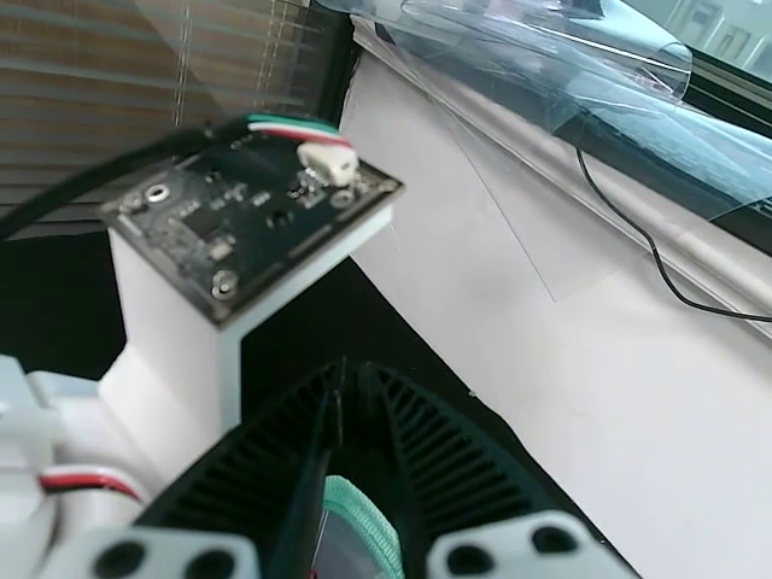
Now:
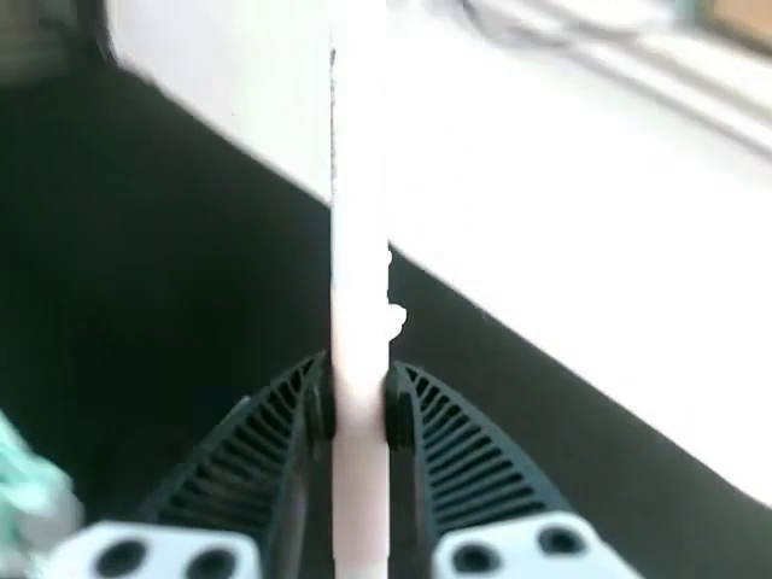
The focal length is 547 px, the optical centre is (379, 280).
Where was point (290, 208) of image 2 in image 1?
[433, 376]
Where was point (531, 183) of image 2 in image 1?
[688, 428]
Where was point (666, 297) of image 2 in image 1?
out of view
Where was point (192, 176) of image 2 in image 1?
[356, 324]
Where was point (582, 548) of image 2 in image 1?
on the gripper
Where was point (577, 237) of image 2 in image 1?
[727, 494]
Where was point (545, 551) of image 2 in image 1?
on the gripper
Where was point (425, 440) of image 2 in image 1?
on the gripper
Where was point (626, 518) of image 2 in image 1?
out of view
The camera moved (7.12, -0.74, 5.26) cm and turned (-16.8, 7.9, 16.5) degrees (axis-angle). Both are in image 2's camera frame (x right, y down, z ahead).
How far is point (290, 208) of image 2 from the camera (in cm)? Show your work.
Same point in image 1: (433, 376)
Lens distortion: small
Corrected for the turn = (433, 376) rotated by (16.8, -7.9, -16.5) degrees = (360, 208)
Shift in x = 360 - 290 = 70 px
Pixels from centre = 360 - 379 = -19 px
Depth = (focal length * move right - pixels from centre * move ahead) / shift = (547 * 7.12 - (-19) * 5.26) / 70 = (3894.64 - (-99.94)) / 70 = 3994.58 / 70 = 57.1 cm
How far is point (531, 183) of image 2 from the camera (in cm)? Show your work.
Same point in image 1: (688, 428)
Lens distortion: small
Corrected for the turn = (688, 428) rotated by (16.8, -7.9, -16.5) degrees = (597, 186)
Shift in x = 597 - 531 = 66 px
Pixels from centre = 597 - 379 = 218 px
Depth = (focal length * move right - pixels from centre * move ahead) / shift = (547 * 7.12 - 218 * 5.26) / 66 = (3894.64 - 1146.68) / 66 = 2747.96 / 66 = 41.6 cm
